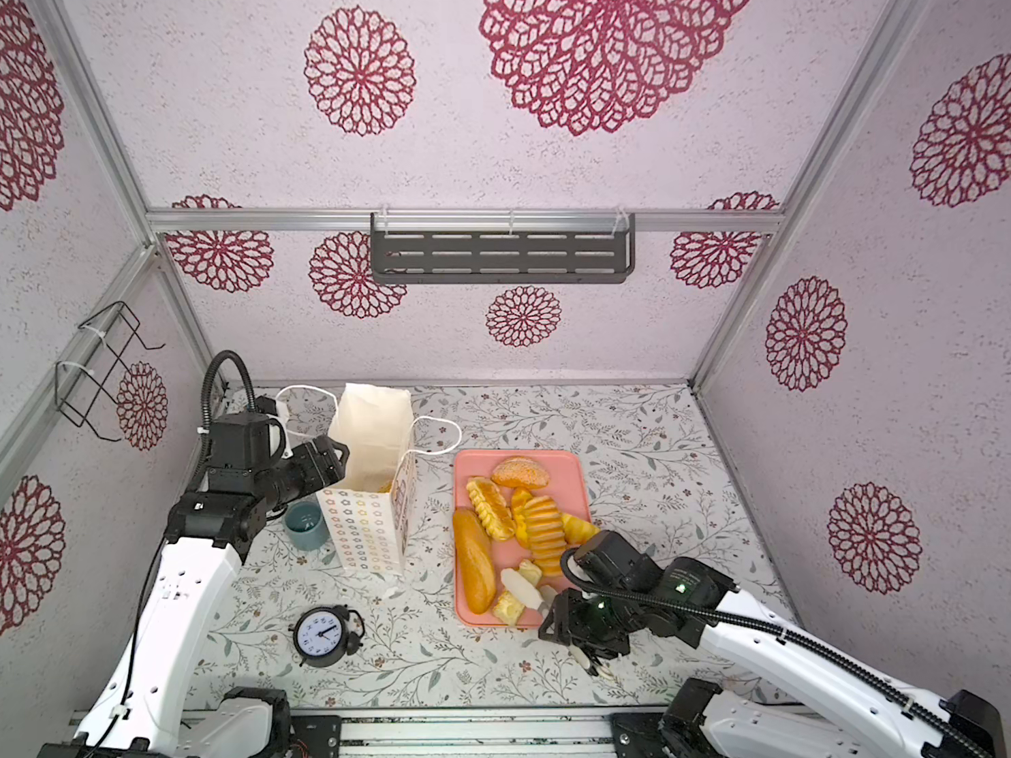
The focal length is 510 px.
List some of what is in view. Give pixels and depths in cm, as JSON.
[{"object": "long baguette", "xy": [477, 552], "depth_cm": 89.8}, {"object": "black wire rack", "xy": [83, 391], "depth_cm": 76.9}, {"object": "black alarm clock", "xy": [325, 636], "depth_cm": 83.2}]
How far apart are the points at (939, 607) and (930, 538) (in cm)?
9.2
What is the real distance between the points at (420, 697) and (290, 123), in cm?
95.1
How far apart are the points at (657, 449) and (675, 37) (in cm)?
73.4
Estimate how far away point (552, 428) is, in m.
1.16
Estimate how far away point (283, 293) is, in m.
1.08
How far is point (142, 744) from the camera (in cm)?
38.4
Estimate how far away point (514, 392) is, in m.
1.23
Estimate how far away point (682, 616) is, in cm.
52.4
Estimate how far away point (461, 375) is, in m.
1.27
